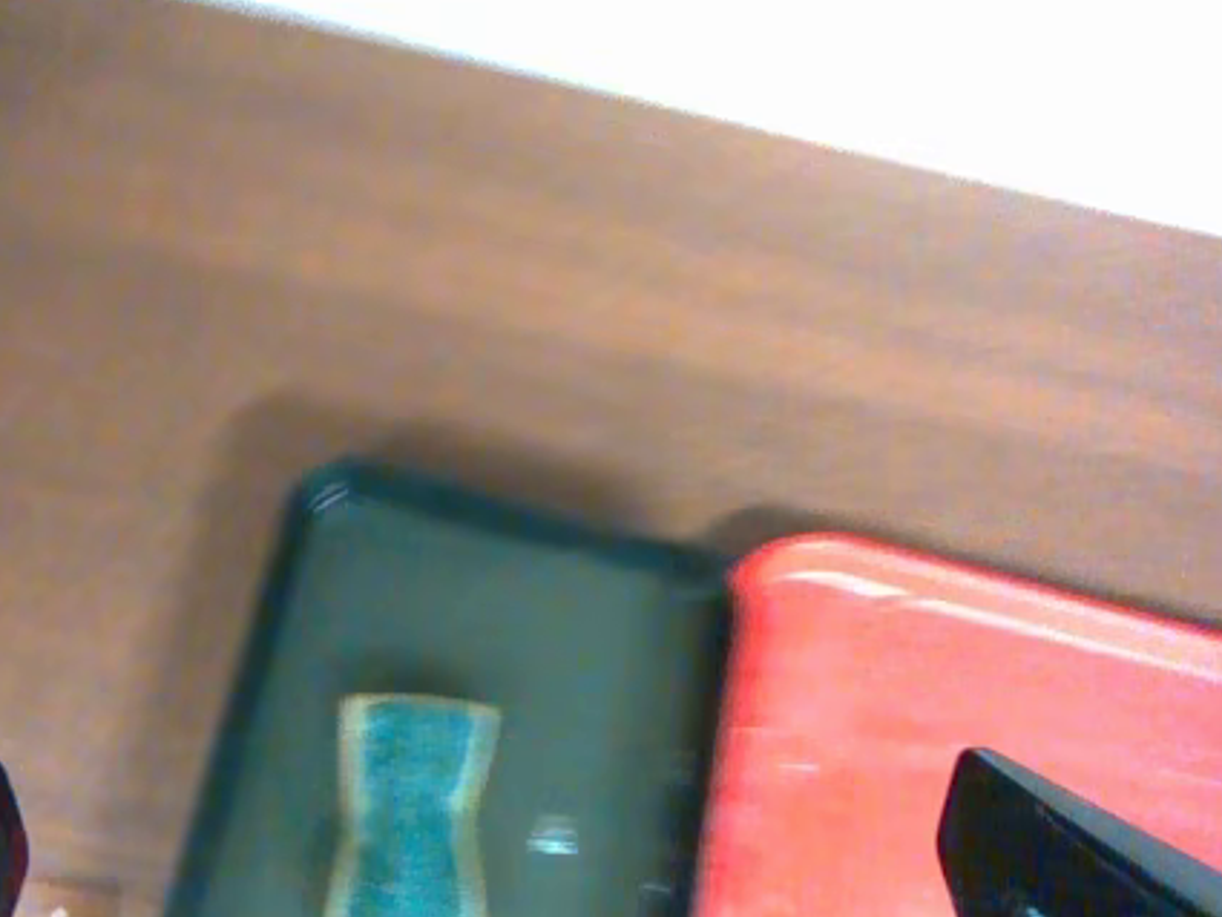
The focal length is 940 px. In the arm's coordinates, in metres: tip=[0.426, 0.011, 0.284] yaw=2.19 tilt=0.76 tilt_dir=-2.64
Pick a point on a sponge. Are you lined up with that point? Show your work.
Sponge: pixel (406, 895)
Where the gripper would land if it went straight down: (405, 771)
Gap right in the picture ~ 0.002 m
Gap up in the picture ~ -0.043 m
Picture right, in the arm's axes = (cos(yaw), sin(yaw)) = (cos(2.19), sin(2.19)) = (-0.580, 0.814)
Picture up, in the arm's axes = (-sin(yaw), cos(yaw)) = (-0.814, -0.580)
Move = gap right * picture right + gap up * picture up = 0.002 * (-0.580, 0.814) + (-0.043) * (-0.814, -0.580) = (0.034, 0.027) m
Target = tip + move = (0.426, 0.011) + (0.034, 0.027) = (0.460, 0.038) m
Distance to move = sqrt(0.034**2 + 0.027**2) = 0.043 m
Lined up (within 0.02 m)? 0.043 >= 0.02, so no
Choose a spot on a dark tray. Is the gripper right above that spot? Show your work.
Dark tray: pixel (444, 593)
Where the gripper would land if it went straight down: (405, 771)
Gap right in the picture ~ 0.014 m
Gap up in the picture ~ 0.072 m
Picture right, in the arm's axes = (cos(yaw), sin(yaw)) = (cos(2.19), sin(2.19)) = (-0.580, 0.814)
Picture up, in the arm's axes = (-sin(yaw), cos(yaw)) = (-0.814, -0.580)
Move = gap right * picture right + gap up * picture up = 0.014 * (-0.580, 0.814) + 0.072 * (-0.814, -0.580) = (-0.067, -0.030) m
Target = tip + move = (0.426, 0.011) + (-0.067, -0.030) = (0.359, -0.019) m
Distance to move = sqrt((-0.067)**2 + (-0.030)**2) = 0.073 m
Lined up (within 0.02 m)? 0.073 >= 0.02, so no
